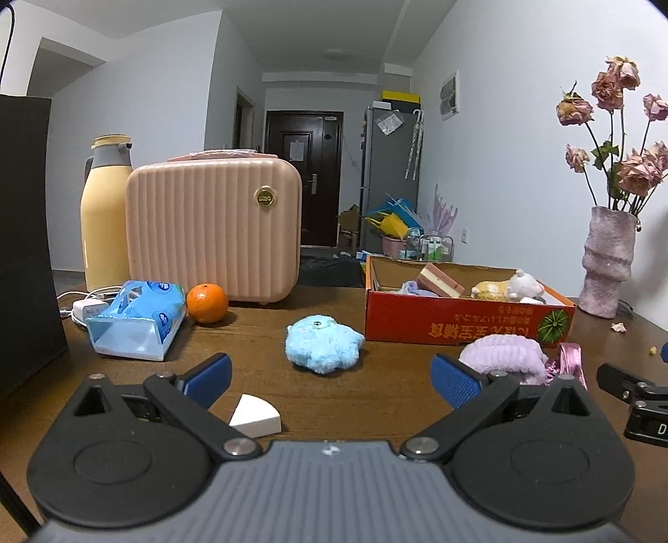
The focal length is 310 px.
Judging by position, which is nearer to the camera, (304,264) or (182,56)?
(304,264)

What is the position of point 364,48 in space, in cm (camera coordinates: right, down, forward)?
(38.4, -274.9, 296.7)

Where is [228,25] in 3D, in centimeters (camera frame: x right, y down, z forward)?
(-103.4, -251.4, 220.0)

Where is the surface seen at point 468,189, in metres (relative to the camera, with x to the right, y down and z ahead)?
(0.854, -0.560, 1.774)

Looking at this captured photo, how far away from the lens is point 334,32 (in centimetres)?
260.9

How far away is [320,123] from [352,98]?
2.079ft

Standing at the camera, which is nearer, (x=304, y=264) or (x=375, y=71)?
(x=304, y=264)

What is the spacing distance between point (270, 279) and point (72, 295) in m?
0.43

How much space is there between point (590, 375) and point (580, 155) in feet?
1.59

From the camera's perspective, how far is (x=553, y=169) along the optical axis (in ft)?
3.06

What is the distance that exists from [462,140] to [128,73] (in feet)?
10.18

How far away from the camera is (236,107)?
9.925ft

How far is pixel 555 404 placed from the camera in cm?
7.3

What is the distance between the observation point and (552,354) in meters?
0.37

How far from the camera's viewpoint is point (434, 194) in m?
2.46

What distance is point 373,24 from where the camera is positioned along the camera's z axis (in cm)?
235.1

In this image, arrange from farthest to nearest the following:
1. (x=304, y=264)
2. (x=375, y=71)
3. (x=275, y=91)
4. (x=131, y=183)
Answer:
(x=275, y=91)
(x=375, y=71)
(x=304, y=264)
(x=131, y=183)

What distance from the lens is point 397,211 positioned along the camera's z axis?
2618mm

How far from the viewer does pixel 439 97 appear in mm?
2217

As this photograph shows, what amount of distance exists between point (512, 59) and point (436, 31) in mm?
1563

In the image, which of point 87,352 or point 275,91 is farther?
point 275,91

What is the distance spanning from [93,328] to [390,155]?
298.4 centimetres

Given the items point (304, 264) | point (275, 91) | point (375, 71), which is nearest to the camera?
point (304, 264)
